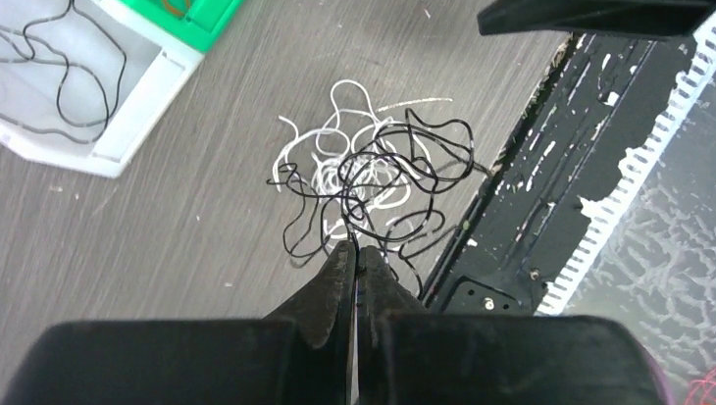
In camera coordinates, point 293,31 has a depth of 339 mm.
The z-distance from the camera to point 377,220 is 390 mm.
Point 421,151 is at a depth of 374 mm.
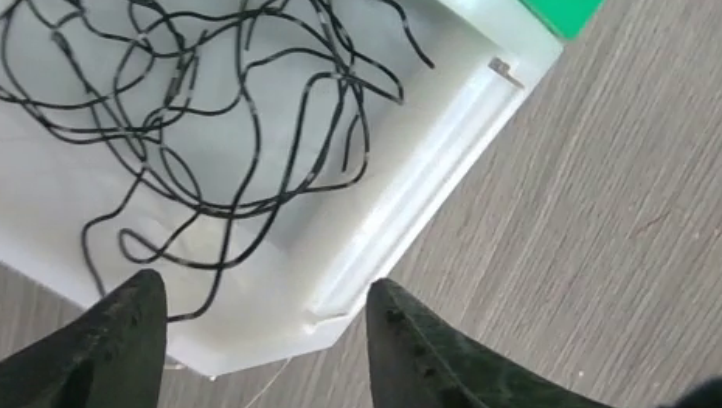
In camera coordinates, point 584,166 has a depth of 245 mm.
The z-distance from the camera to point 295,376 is 270 mm.
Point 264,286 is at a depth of 211 mm.
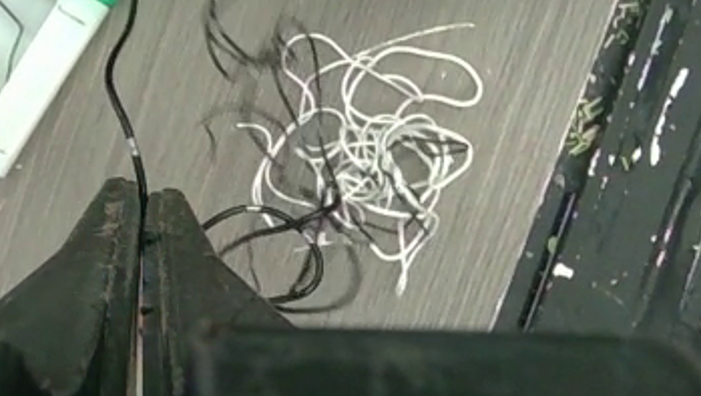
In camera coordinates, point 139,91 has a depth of 504 mm.
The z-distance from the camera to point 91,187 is 508 mm.
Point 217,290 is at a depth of 96 mm.
